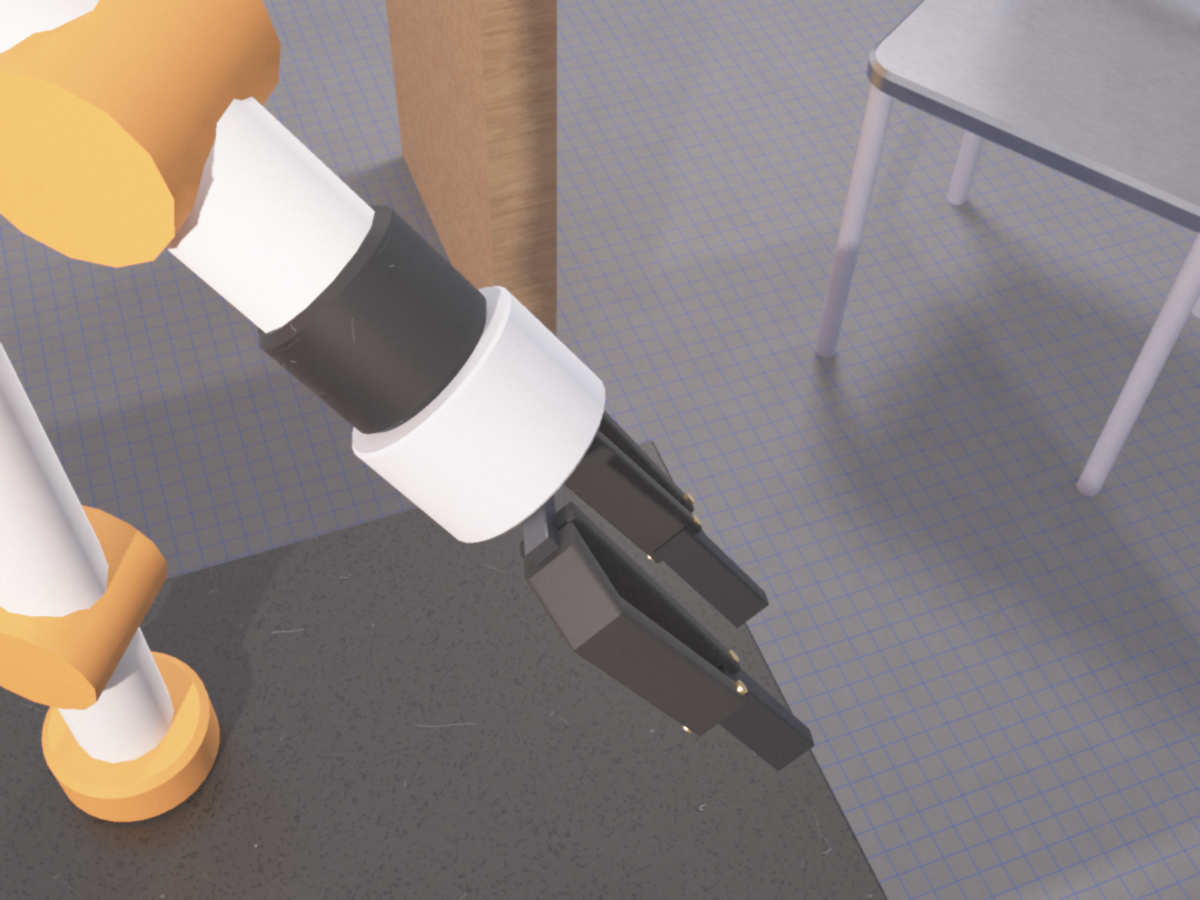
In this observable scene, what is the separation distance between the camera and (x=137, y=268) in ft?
6.376

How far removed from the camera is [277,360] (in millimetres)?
406

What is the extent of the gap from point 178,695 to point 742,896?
11.78 inches

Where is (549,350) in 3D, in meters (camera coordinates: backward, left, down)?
(-0.421, 0.015, -0.030)

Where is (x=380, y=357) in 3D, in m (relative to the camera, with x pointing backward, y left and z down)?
(-0.395, 0.062, -0.026)

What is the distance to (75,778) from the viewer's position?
681 millimetres

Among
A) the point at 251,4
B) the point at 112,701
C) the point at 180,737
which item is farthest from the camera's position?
the point at 180,737

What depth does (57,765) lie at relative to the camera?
2.249 ft

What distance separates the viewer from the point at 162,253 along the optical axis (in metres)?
1.963

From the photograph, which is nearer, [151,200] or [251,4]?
[151,200]

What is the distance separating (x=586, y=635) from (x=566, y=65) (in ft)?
6.454

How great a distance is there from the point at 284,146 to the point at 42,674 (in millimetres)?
316

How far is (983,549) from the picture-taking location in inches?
66.37

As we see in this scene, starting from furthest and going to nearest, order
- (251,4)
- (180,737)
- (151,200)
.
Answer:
1. (180,737)
2. (251,4)
3. (151,200)

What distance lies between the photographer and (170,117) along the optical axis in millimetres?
352

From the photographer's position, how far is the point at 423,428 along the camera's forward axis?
15.80 inches

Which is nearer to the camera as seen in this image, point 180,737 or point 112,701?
point 112,701

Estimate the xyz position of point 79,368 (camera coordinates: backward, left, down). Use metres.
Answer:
(-1.828, 0.678, -0.106)

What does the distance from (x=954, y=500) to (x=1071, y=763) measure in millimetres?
357

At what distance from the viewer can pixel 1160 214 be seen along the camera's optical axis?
55.65 inches

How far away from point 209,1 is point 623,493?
21.6 cm

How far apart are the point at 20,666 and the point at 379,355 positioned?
297 millimetres
